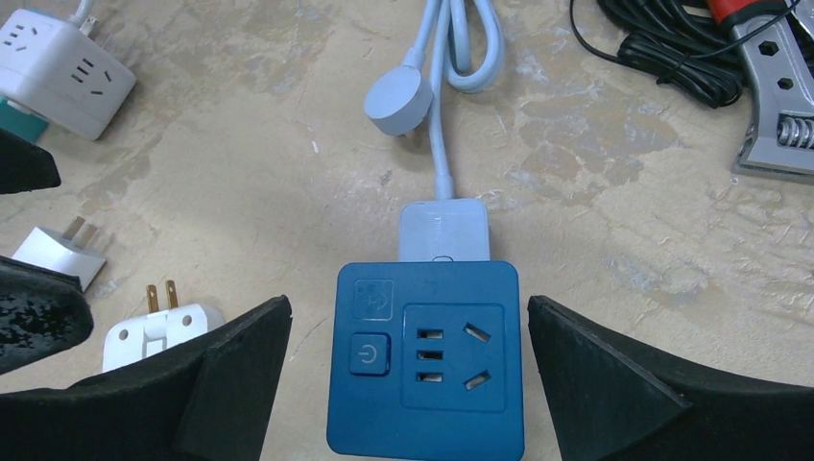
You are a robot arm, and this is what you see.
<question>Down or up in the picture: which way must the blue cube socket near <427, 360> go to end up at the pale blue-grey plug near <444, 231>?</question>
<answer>up</answer>
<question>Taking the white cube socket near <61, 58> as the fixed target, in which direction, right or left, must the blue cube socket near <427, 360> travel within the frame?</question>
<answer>left</answer>
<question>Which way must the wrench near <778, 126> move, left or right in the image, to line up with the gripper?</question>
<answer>left</answer>
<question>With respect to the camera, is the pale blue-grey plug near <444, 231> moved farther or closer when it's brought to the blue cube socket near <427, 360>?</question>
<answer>closer</answer>
